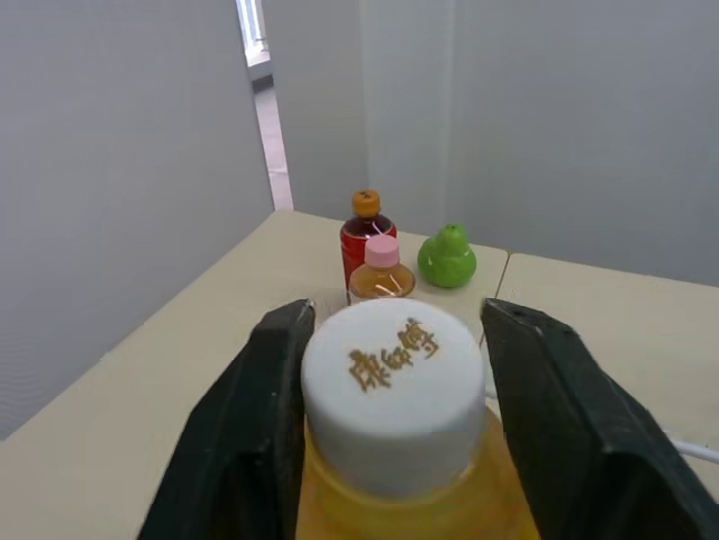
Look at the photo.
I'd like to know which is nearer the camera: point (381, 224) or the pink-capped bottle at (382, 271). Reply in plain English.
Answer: Weighing point (381, 224) against the pink-capped bottle at (382, 271) for camera distance, the nearer is the pink-capped bottle at (382, 271).
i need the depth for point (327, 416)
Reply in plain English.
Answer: Point (327, 416) is at a depth of 2.8 in.
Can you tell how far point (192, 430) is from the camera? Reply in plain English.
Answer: Measured from the camera, point (192, 430) is 2.5 in away.
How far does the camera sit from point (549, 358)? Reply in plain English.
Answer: The camera's distance to point (549, 358) comes out to 2.8 in.
